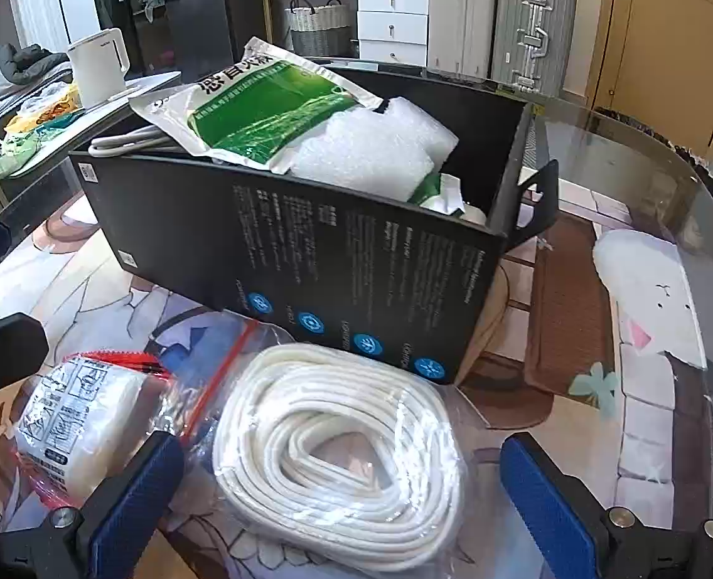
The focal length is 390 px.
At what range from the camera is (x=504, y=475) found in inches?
3.96

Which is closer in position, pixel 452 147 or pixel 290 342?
pixel 290 342

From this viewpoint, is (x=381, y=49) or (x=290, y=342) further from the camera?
(x=381, y=49)

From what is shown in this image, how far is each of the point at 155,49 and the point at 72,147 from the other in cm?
205.0

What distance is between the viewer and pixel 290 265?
11.3 centimetres

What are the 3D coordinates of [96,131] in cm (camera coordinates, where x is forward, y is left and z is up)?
(71.7, 61.3, 40.1)

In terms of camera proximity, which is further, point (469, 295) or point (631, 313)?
point (631, 313)

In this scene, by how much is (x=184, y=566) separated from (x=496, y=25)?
1.896 m

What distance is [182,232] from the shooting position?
127 millimetres

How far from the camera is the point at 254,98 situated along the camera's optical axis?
128mm

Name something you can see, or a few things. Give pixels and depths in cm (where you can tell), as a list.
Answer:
- green-and-white pouch (275, 106): 13.1 cm
- clear bag (342, 460)
- black box (324, 265): 10.6 cm

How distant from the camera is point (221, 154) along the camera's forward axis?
11.3 cm

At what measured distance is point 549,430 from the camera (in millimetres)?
119

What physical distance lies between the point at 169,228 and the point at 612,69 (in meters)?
2.391

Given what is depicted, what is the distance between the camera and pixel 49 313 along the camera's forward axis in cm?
15.8

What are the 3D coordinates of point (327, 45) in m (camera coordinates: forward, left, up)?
(1.716, 0.138, 1.281)

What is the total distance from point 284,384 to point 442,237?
6.7 centimetres

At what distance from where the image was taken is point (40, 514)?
0.088m
